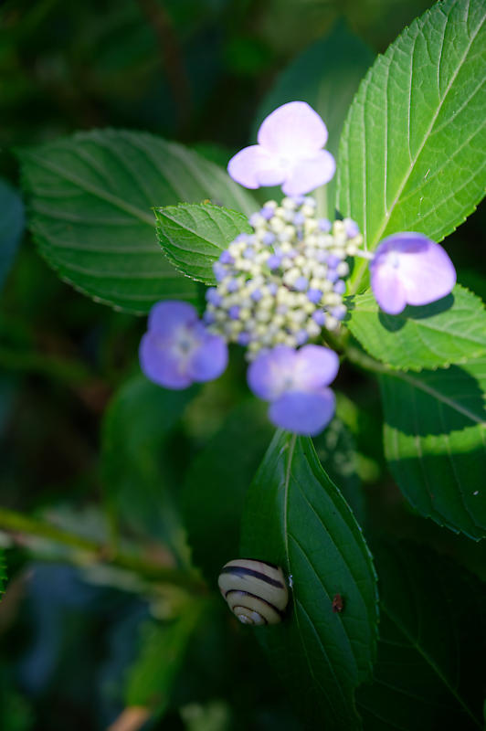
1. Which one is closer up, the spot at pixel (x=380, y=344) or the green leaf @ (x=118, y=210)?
The spot at pixel (x=380, y=344).
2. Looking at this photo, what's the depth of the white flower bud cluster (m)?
About 0.266 m.
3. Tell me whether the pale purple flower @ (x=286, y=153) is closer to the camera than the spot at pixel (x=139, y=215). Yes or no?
Yes.
